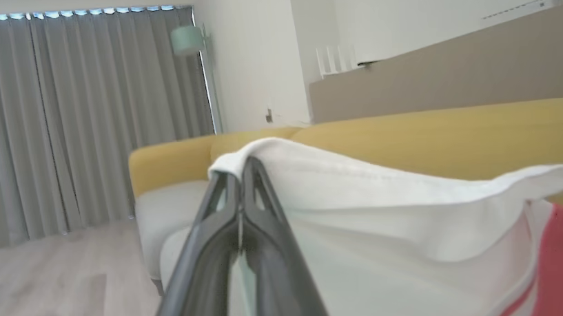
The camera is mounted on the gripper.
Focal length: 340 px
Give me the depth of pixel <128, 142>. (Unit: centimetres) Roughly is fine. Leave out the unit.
312
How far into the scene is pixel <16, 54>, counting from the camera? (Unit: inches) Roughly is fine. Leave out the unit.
104
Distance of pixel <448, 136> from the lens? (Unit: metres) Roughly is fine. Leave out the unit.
0.81
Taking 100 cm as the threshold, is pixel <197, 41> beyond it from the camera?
Yes.
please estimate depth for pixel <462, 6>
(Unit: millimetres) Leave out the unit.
1275
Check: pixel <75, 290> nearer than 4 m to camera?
Yes.
